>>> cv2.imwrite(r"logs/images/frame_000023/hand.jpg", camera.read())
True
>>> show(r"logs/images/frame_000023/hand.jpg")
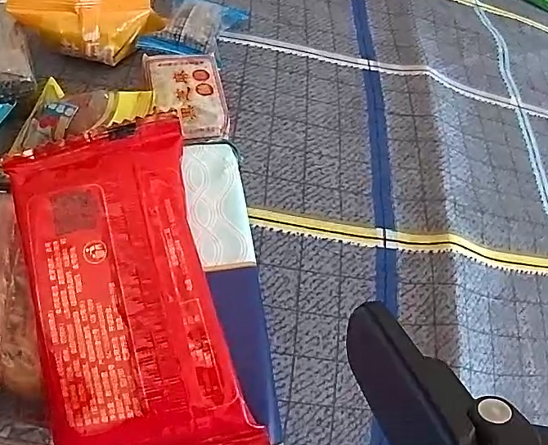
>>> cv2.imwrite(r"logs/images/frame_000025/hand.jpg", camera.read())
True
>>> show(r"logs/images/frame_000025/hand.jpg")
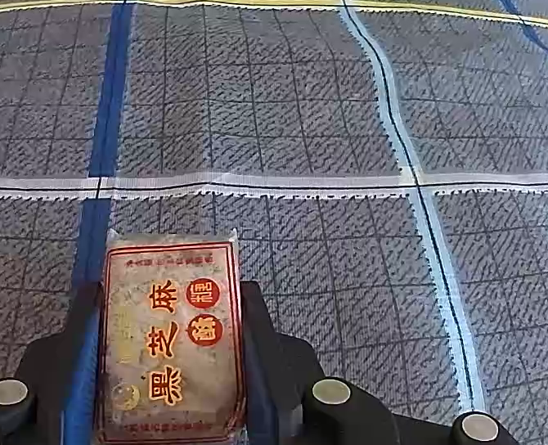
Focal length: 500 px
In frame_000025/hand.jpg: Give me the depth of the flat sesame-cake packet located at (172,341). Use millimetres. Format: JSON {"value_mm": 103}
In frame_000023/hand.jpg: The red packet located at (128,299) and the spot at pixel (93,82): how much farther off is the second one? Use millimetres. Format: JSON {"value_mm": 81}
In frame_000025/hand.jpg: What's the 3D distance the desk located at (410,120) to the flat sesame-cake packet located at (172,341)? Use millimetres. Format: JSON {"value_mm": 122}
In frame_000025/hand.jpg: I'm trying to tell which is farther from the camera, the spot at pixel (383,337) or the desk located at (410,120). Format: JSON {"value": "desk located at (410,120)"}
